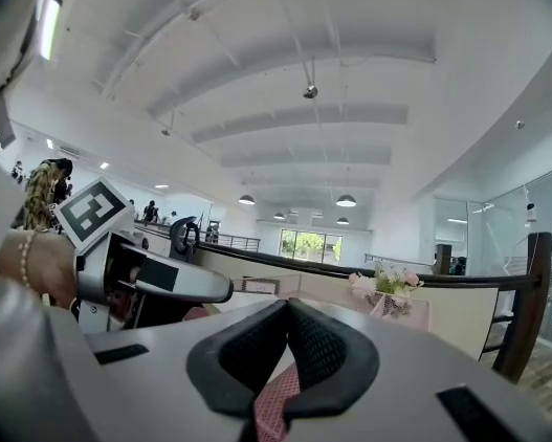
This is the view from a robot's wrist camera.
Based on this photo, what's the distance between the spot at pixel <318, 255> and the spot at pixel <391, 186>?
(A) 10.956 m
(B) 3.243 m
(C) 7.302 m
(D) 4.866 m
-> (B)
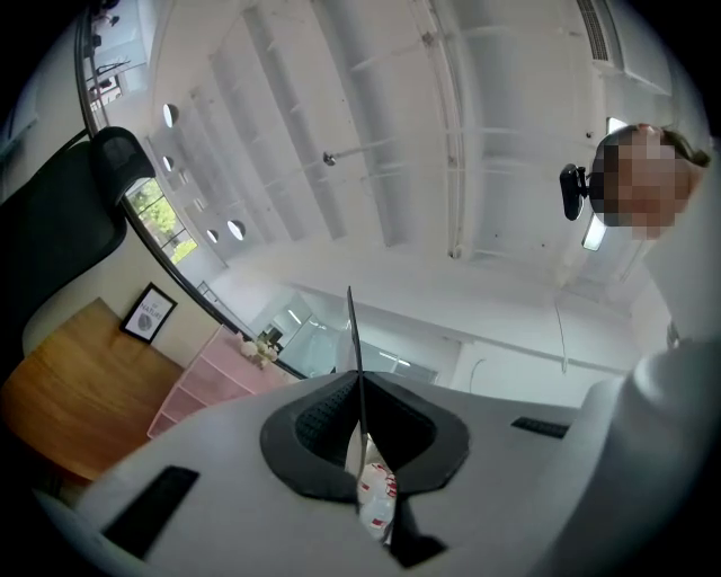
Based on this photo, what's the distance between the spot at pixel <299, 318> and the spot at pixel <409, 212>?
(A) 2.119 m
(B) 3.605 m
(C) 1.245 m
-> (B)
